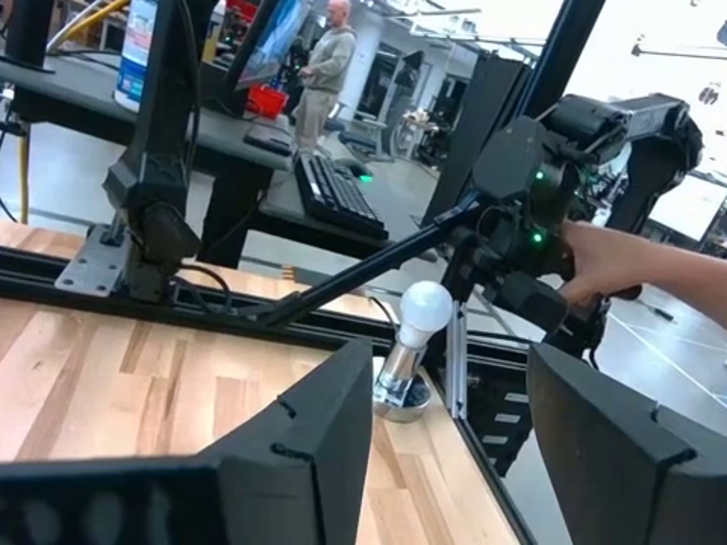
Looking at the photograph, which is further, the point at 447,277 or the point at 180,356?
the point at 447,277

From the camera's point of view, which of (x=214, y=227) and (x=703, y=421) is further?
(x=703, y=421)

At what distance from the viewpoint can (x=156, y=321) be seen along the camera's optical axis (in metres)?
0.567

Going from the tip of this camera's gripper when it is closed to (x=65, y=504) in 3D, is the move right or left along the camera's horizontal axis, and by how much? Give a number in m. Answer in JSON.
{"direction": "left", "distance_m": 0.043}

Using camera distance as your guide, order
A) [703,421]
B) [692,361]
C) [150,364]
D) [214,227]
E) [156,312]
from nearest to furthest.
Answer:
1. [150,364]
2. [156,312]
3. [214,227]
4. [703,421]
5. [692,361]

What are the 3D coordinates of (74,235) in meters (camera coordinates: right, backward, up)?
(-0.371, -0.671, 0.048)

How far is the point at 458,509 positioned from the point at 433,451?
7.4cm

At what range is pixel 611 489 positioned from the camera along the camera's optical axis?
0.068 meters

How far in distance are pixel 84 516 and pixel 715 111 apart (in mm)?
5339

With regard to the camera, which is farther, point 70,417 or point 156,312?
point 156,312

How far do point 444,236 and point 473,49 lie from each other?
14.388ft

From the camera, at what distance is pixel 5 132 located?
2.831 ft

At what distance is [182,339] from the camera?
1.819ft

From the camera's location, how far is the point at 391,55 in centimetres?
460.0

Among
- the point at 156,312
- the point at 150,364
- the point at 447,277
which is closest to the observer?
the point at 150,364

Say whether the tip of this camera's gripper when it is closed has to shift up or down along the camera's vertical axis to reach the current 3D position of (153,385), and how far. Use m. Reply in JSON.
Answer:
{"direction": "down", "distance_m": 0.086}

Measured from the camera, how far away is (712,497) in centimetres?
4.8

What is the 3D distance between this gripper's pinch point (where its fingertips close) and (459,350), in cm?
53.3

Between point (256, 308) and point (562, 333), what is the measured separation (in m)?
0.457

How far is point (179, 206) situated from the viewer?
536mm

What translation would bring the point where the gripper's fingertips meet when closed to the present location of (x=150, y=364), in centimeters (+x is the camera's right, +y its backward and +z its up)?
(-22.8, -39.4, -7.0)

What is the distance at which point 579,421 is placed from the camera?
0.078 metres

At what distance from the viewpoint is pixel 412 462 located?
0.491 meters

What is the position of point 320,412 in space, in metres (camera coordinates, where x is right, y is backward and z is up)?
(-0.006, -0.072, -0.020)

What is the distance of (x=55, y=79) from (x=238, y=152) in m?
0.282

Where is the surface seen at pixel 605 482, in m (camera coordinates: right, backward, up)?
(0.036, -0.070, -0.032)

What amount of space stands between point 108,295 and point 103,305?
0.011 meters
